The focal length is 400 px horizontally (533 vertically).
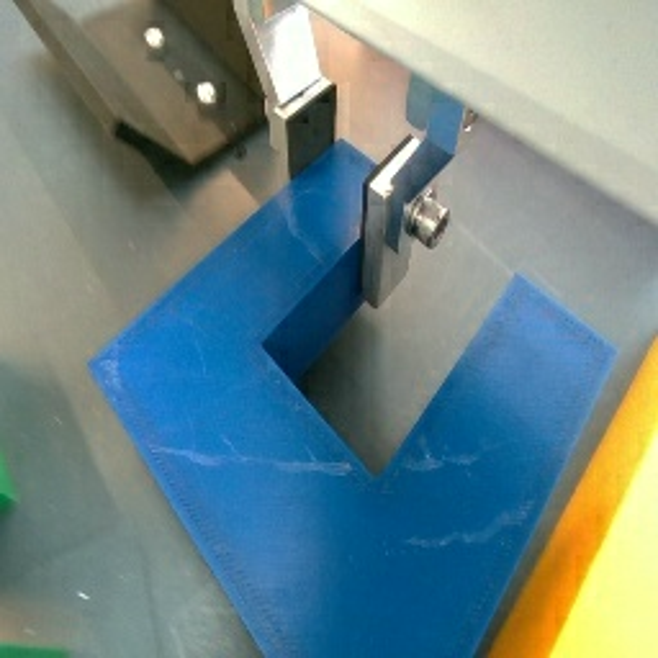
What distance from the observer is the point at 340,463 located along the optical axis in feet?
0.33

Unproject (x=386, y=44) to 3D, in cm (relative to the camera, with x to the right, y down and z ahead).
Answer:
(1.3, -4.2, 7.8)

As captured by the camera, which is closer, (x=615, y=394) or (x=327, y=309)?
(x=327, y=309)

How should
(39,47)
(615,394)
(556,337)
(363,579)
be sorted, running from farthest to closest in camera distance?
(39,47)
(615,394)
(556,337)
(363,579)

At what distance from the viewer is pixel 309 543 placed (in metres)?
0.09

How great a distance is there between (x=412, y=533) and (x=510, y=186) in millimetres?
162

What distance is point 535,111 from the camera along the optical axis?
0.201 feet

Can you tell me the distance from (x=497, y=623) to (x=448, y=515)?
51mm

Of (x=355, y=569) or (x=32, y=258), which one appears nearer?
(x=355, y=569)

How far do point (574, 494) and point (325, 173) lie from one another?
0.12m

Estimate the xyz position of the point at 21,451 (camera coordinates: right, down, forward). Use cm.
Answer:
(-10.3, 3.2, 13.7)

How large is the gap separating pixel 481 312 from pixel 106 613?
15.9cm

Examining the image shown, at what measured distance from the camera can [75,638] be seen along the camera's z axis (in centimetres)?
11.6

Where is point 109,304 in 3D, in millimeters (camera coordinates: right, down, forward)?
(-87, -7, 162)

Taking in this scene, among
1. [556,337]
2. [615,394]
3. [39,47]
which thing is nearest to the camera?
[556,337]

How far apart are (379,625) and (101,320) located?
13.5cm

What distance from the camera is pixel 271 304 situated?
0.12 meters

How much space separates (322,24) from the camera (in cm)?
25.8

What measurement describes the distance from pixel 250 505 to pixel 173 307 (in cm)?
5.3

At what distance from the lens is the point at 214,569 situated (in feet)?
0.30

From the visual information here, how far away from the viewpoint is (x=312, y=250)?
0.13 meters

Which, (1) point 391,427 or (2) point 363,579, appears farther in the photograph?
(1) point 391,427

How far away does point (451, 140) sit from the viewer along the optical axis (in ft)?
0.38
